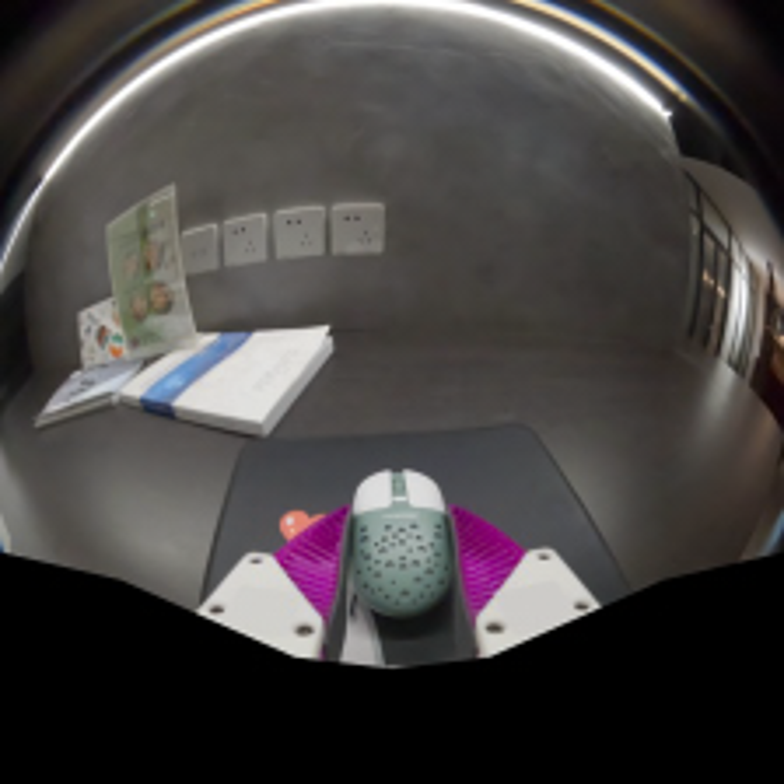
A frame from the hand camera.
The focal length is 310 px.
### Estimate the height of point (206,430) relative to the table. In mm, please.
0

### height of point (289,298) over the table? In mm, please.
69

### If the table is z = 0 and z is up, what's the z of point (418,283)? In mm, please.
90

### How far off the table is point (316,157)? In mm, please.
329

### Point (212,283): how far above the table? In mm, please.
115

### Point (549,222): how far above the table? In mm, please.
238

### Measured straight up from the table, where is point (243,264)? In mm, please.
141

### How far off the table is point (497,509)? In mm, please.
0

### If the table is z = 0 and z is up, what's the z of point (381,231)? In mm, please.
184

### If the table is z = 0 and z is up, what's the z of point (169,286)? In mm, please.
137

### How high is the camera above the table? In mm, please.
198

